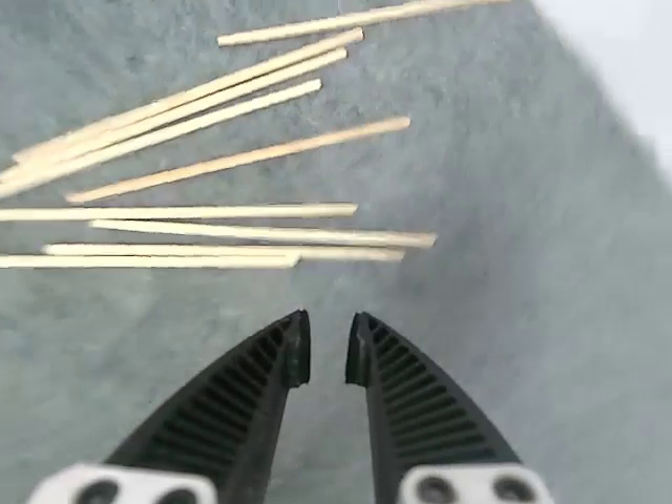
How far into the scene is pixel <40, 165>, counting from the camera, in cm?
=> 24.4
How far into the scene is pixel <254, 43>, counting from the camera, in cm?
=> 27.9
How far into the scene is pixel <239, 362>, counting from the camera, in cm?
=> 11.0
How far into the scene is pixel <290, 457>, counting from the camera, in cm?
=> 28.8
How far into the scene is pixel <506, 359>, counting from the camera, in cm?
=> 33.2
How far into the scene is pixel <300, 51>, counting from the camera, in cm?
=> 28.4
